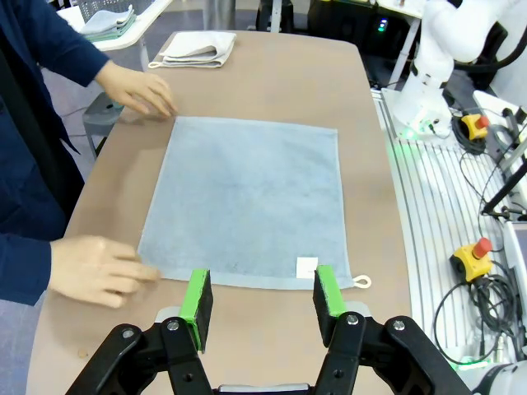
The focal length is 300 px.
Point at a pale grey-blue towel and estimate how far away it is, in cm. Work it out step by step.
Position in the image: (248, 198)
Opposite edges: (153, 196), (342, 211)
Apparent span = sqrt((342 - 153)^2 + (211 - 196)^2) = 190 px
Actual span: about 33.1 cm
Depth = focal length * actual span / apparent span = 300 * 33.1 / 190 = 52.3 cm
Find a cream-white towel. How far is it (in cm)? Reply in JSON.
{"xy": [193, 48], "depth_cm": 73.3}
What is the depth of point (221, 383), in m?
0.352
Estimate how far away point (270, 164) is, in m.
0.552
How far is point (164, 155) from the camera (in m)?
0.557
